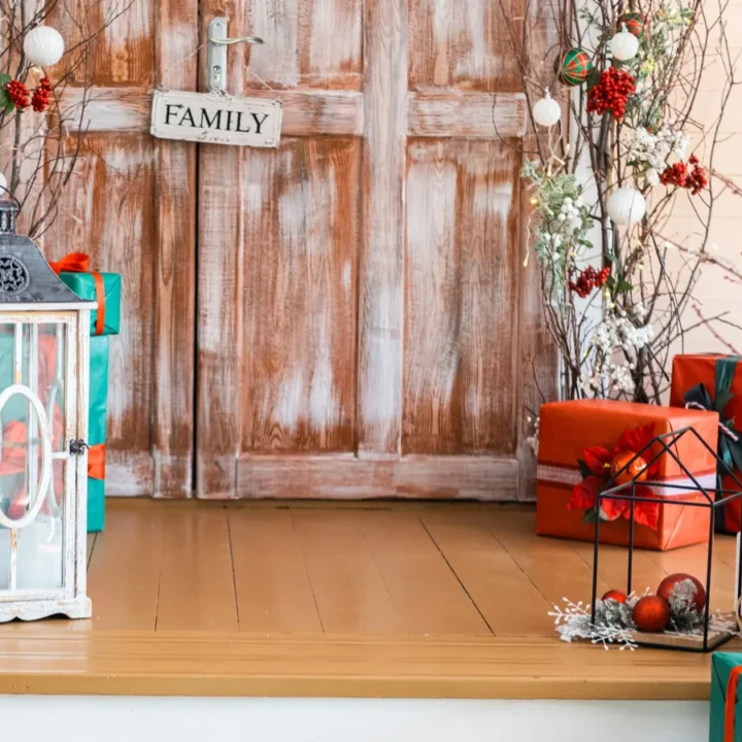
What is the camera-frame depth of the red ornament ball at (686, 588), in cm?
250.8
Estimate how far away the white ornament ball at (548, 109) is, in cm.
348.2
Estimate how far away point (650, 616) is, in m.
2.451
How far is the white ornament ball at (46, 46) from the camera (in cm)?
311.5
